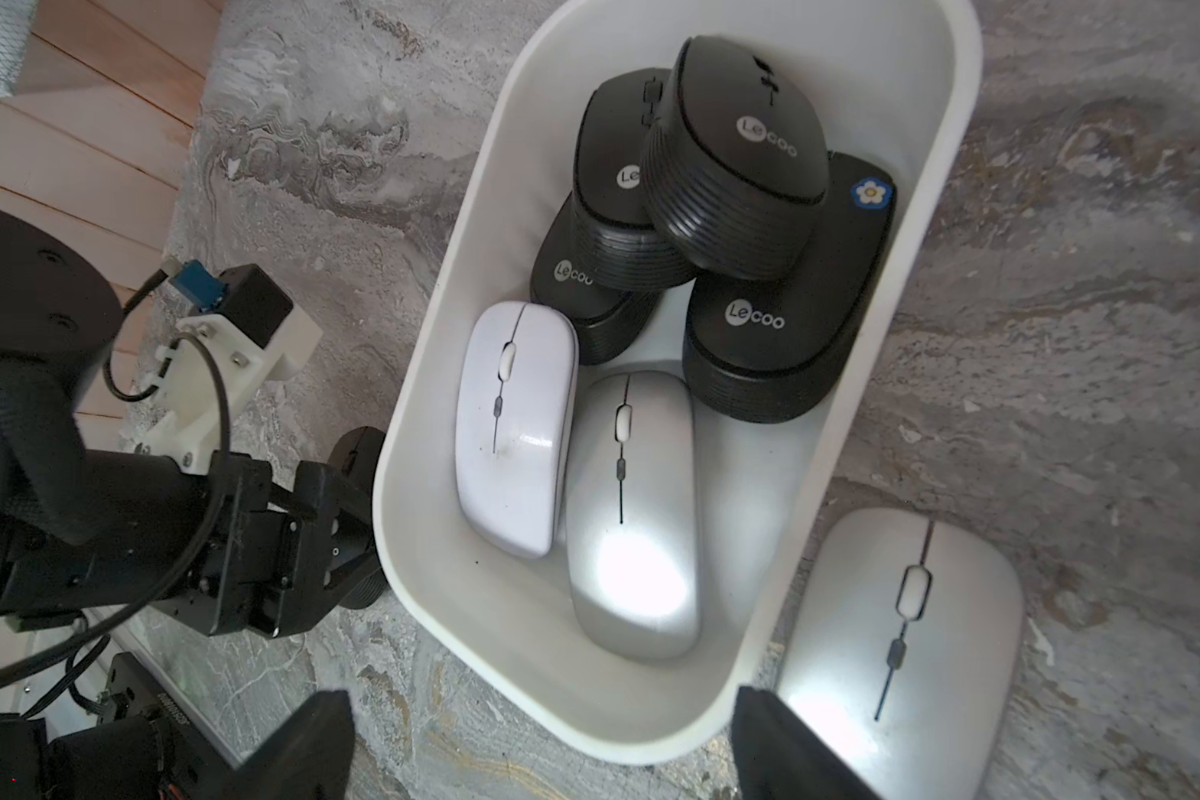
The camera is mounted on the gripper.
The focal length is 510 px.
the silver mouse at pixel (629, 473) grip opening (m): 0.055
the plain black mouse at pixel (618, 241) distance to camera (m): 0.190
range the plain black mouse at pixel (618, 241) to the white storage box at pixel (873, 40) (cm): 9.5
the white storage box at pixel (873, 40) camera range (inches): 6.3
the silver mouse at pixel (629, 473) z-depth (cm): 20.8
